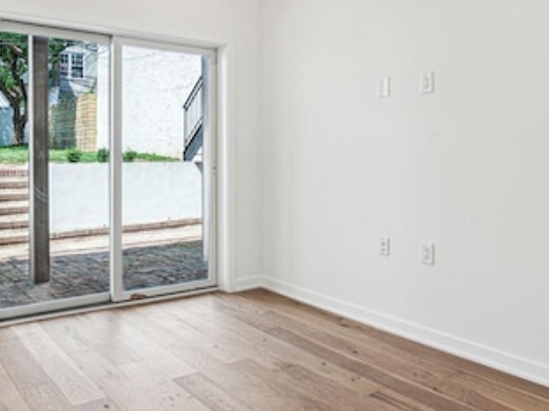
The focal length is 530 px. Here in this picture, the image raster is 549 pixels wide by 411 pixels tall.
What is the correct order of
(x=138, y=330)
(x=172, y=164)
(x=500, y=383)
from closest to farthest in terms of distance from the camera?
(x=500, y=383) < (x=138, y=330) < (x=172, y=164)

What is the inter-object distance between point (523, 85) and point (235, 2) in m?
2.29

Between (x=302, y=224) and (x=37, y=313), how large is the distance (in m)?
1.94

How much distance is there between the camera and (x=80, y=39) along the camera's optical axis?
3445mm

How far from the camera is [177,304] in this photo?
383 cm

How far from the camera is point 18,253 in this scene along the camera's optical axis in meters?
3.38

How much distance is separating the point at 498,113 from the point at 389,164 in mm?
748

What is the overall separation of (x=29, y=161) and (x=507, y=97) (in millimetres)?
2826

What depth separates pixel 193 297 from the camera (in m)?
4.04

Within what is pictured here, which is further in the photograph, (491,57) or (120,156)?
(120,156)

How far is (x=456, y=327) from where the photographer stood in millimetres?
3089

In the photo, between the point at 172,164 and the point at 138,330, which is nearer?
the point at 138,330

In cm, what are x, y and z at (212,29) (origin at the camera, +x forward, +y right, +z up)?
(396, -48, 136)

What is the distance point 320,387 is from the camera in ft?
8.46

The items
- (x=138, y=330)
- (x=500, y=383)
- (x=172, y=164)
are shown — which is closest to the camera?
(x=500, y=383)

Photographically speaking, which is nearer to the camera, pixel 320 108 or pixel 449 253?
pixel 449 253

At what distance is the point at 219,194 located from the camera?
4.22 metres

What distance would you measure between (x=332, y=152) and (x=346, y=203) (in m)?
0.37

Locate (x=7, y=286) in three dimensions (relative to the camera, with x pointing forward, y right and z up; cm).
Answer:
(336, -174, -52)

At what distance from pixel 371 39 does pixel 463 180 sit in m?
1.09

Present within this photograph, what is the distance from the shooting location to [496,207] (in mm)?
2866

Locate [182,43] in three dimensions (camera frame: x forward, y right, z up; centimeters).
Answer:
(389, -70, 123)

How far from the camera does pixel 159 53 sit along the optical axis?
12.6 ft
